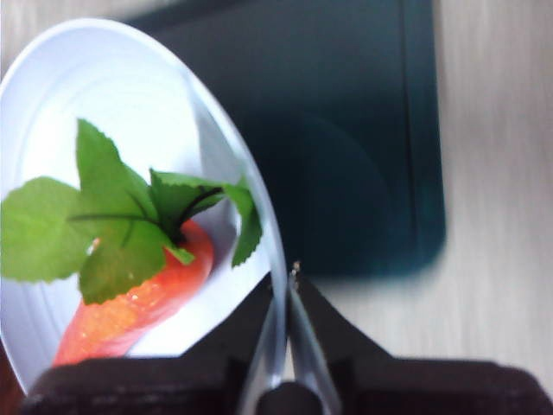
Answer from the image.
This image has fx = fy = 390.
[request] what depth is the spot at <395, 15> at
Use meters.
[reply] 0.181 meters
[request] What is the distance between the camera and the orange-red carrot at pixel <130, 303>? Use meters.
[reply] 0.157 meters
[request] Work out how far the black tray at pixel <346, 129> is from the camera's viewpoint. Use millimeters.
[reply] 192 millimeters
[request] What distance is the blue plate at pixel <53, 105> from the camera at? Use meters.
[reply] 0.184 meters
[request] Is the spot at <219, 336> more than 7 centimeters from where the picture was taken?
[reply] yep
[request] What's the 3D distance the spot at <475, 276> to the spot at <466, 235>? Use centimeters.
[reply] 1.8 centimeters
